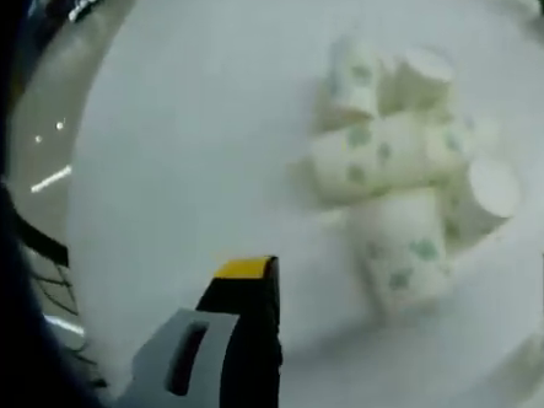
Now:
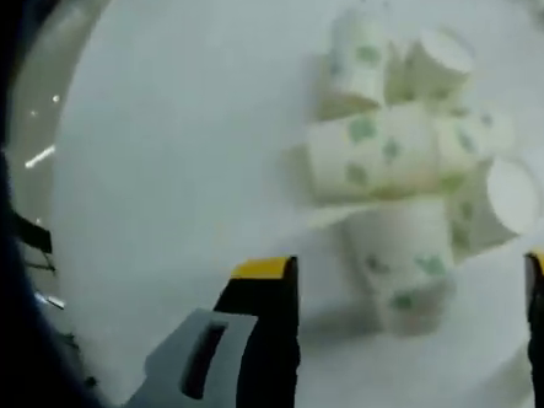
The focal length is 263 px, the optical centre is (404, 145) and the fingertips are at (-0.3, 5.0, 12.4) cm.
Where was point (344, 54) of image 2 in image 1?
[341, 74]
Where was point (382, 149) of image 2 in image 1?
[377, 152]
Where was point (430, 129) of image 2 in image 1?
[419, 135]
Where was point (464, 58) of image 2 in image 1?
[445, 68]
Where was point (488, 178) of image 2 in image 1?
[469, 171]
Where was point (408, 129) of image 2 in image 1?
[398, 135]
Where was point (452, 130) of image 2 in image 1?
[439, 135]
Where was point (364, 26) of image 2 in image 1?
[357, 48]
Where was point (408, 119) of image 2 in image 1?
[399, 127]
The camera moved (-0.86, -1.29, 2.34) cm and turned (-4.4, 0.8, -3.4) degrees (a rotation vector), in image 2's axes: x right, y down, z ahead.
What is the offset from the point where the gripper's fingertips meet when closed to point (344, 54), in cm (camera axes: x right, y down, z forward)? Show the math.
In image 1: (341, 74)
Lens distortion: small
With the camera's turn undone = (341, 74) rotated by (4.4, -0.8, 3.4) degrees = (341, 48)
Parallax in y = 48 - 54 = -6 px, too small to triangulate
Estimated depth ≈ 19.6 cm
Right of the camera ≈ -4.8 cm
Down from the camera ≈ -7.2 cm
From the fingertips = (right, down, depth) - fingertips = (-4.8, -7.2, 19.6) - (-0.3, 5.0, 12.4) = (-4.5, -12.2, 7.2) cm
Would the fingertips close on that exact spot? no
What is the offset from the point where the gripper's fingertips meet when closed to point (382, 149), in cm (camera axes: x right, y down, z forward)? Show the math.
In image 1: (377, 152)
Lens distortion: small
With the camera's turn undone = (377, 152) rotated by (4.4, -0.8, 3.4) degrees = (373, 130)
Parallax in y = 130 - 149 = -19 px
Pixels from centre = 130 - 145 = -15 px
Depth = (focal length * move down - pixels from centre * move ahead) / parallax = (263 * (-1.29) - (-15) * 2.34) / (-19) = (-339.27 - (-35.1)) / (-19) = -304.17 / (-19) = 16.0 cm
Right of the camera = (x - centre x) * depth / focal length = (382 - 404) * 16.0 / 263 = -1.3 cm
Down from the camera = (y - centre y) * depth / focal length = (149 - 145) * 16.0 / 263 = 0.2 cm
From the fingertips = (right, down, depth) - fingertips = (-1.3, 0.2, 16.0) - (-0.3, 5.0, 12.4) = (-1.0, -4.8, 3.6) cm
Would the fingertips close on that exact spot? no
